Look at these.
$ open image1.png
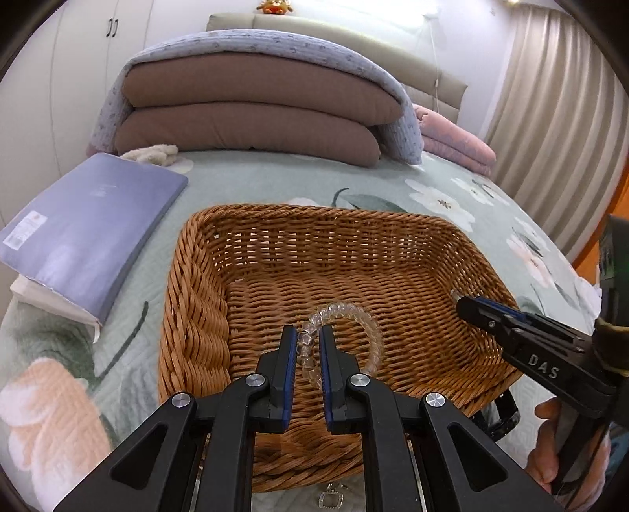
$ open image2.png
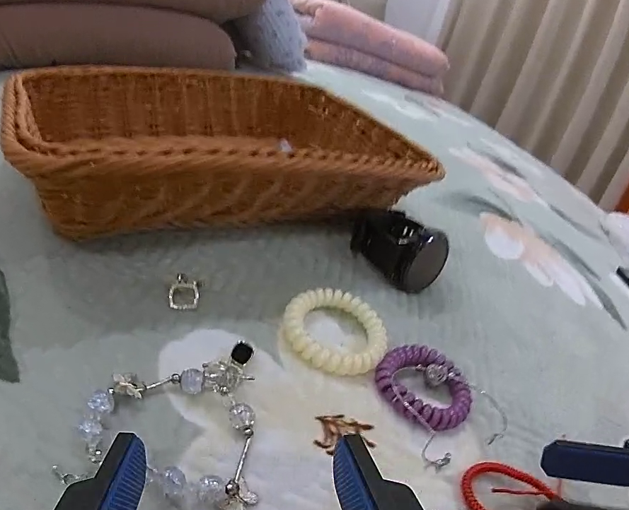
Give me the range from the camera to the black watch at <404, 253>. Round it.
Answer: 10 in
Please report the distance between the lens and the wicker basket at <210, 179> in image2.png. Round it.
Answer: 8 in
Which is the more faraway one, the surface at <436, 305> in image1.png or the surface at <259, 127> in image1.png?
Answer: the surface at <259, 127> in image1.png
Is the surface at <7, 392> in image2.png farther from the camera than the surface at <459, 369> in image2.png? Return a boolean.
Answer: false
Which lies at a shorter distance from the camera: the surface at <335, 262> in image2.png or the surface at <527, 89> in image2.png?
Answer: the surface at <335, 262> in image2.png
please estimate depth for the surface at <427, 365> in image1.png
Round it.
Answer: 7 in
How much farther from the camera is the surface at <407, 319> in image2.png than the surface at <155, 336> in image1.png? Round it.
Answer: 4 in
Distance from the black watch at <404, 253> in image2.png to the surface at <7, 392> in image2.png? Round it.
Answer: 9 in
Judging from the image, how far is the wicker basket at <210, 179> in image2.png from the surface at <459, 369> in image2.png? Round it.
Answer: 7 in
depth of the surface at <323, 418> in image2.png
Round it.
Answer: 7 in
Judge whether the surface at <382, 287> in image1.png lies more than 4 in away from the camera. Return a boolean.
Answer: true
